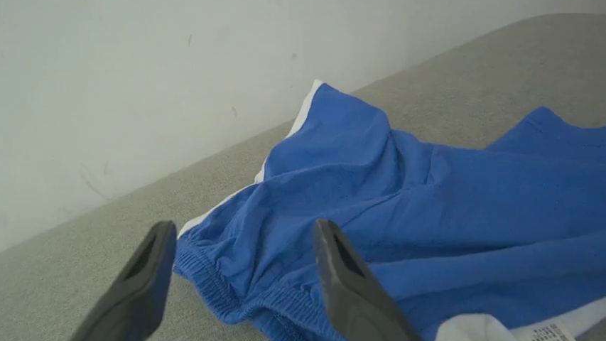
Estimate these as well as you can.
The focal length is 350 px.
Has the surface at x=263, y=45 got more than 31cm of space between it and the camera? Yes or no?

Yes.

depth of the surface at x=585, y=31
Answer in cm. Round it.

Somewhere near 47cm.

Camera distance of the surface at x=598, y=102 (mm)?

Somewhere near 331mm.

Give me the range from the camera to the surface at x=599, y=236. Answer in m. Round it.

That's 0.19m.

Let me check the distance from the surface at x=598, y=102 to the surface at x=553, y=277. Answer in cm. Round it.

They're about 23cm apart.

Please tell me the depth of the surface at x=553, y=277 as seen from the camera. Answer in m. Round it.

Roughly 0.19m.

